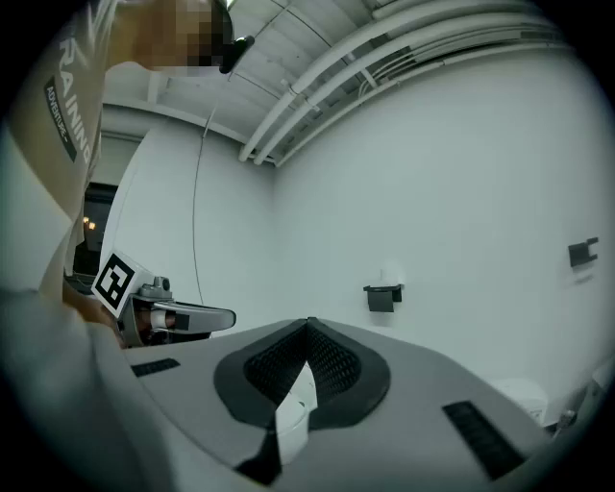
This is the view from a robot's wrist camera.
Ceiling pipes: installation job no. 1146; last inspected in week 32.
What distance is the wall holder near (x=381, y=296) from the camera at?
2.1 ft from the camera.
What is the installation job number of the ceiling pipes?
The ceiling pipes' installation job number is 1146.
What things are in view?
A person, a gripper device, a black-and-white marker, white walls, ceiling pipes, dark wall fixtures
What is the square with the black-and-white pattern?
It is a printed fiducial marker, like an AR tag.
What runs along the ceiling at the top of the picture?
White pipes
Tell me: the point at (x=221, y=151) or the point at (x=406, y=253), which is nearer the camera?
The point at (x=406, y=253) is the nearer one.
